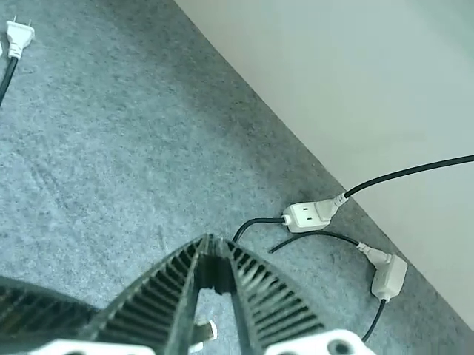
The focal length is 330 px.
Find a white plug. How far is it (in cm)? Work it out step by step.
Position in the image: (390, 266)
Opposite edges: (371, 290), (384, 253)
Span in the image = √((384 - 371)² + (290 - 253)²) = 39 px
True span ≈ 4.3 cm
Distance from the camera = focal length × true span / span in the image = 330 × 4.3 / 39 = 36.4 cm
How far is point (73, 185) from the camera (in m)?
0.27
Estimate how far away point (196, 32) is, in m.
0.44
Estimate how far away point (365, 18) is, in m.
0.34
